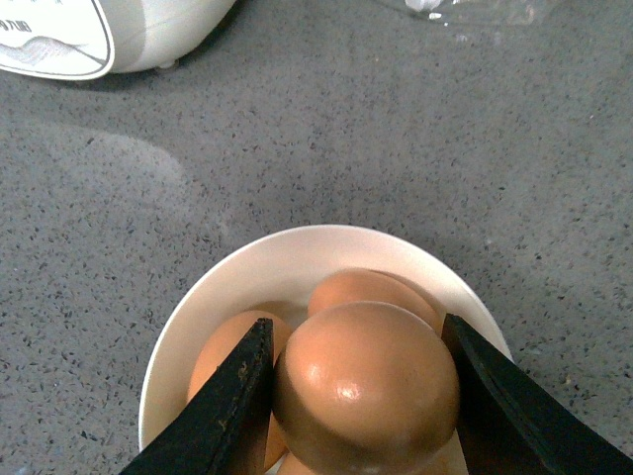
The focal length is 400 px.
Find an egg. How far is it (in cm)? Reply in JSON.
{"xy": [366, 388], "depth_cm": 7.7}
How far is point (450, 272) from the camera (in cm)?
13.5
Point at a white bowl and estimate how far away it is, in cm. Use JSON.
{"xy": [271, 274], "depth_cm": 15.4}
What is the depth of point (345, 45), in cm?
28.1
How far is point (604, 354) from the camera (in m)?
0.164
